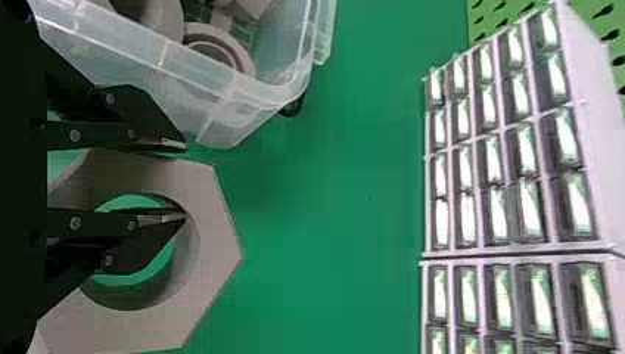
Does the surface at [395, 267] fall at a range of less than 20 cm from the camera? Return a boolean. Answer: false
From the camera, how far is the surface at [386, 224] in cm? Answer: 46.0 cm
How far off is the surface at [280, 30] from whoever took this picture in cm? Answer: 32.5 cm
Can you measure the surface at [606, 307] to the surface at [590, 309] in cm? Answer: 1.1 cm
